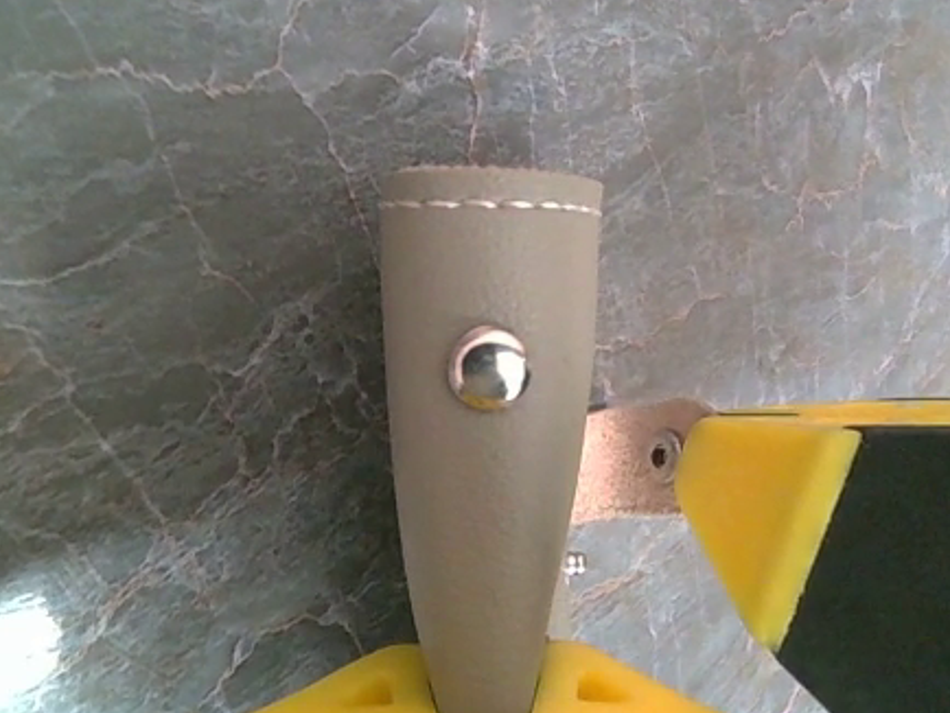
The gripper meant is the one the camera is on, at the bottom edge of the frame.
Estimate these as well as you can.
(1) distance camera the card holder @ (487,464)
Answer in inches.
Solution: It's roughly 2.7 inches from the lens.
(2) As the gripper's camera sees it, which way, up or down, to aim at the card holder @ (487,464)?
Solution: Move up in the image.
